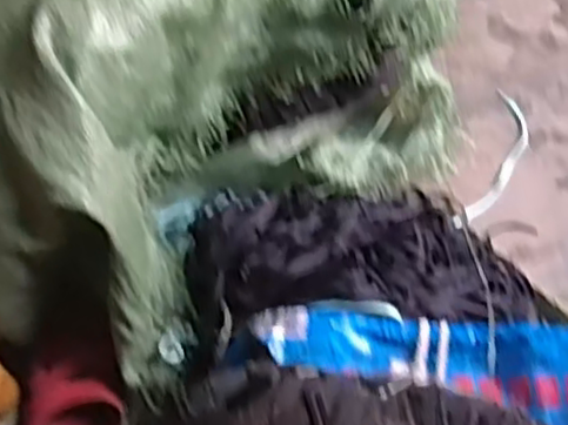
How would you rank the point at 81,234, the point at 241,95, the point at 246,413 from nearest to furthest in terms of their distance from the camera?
the point at 246,413 < the point at 81,234 < the point at 241,95

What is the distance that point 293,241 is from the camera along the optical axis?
32.23 inches

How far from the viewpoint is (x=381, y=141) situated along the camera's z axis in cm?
100.0

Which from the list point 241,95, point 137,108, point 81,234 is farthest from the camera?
point 241,95

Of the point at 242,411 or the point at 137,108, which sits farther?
the point at 137,108

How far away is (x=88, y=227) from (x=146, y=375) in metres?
0.198

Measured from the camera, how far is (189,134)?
0.904 m

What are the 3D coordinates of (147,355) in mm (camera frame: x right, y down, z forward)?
(-136, 143, 827)

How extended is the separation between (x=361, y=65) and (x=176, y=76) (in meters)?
0.200

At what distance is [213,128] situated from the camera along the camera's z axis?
918 millimetres

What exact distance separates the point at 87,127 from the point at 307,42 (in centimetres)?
27.4

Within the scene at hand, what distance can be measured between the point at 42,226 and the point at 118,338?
0.157 metres

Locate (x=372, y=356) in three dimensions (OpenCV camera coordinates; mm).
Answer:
(81, 132, 730)

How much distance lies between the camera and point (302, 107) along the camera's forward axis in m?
1.017

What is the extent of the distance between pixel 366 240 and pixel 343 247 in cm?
4.4

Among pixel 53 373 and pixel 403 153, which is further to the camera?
pixel 403 153

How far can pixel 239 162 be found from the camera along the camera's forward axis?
1049 mm

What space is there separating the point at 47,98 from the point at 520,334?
1.535ft

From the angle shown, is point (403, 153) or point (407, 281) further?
point (403, 153)

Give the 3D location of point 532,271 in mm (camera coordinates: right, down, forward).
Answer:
(300, 73, 939)

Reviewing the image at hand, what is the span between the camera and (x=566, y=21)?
1185 mm

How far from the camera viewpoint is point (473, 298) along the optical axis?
2.723 feet

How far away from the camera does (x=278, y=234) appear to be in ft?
2.696
